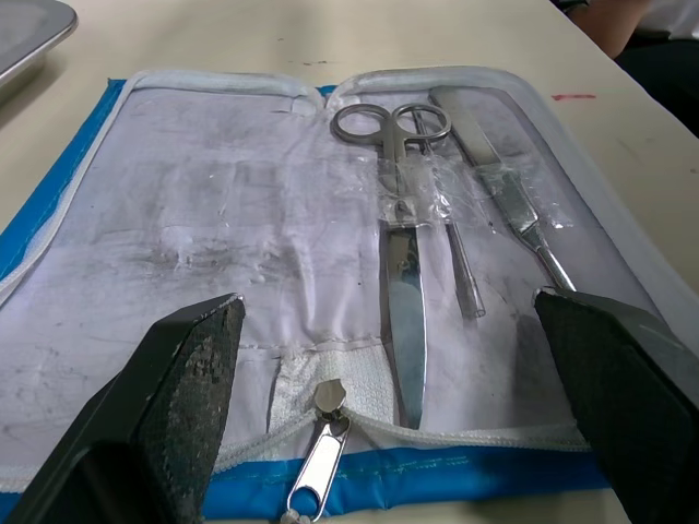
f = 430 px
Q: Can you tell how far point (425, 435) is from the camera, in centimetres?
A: 8.6 cm
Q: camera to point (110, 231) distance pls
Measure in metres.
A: 0.130 m
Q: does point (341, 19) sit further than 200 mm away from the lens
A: yes
